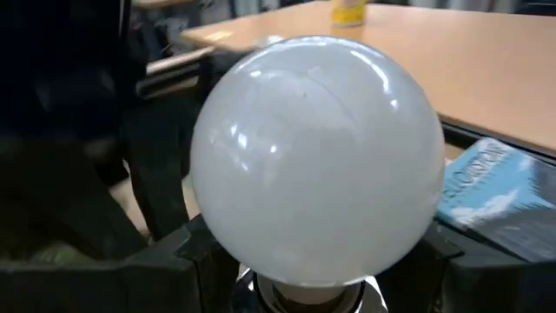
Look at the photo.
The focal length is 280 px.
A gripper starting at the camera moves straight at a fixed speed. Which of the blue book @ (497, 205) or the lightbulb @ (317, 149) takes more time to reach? The blue book
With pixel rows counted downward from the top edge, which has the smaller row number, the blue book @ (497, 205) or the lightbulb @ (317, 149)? The lightbulb
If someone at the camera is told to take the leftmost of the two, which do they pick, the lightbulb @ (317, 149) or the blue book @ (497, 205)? The lightbulb
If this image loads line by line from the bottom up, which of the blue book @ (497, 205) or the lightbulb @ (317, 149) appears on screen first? The blue book
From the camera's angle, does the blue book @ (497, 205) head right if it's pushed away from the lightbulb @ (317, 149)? Yes
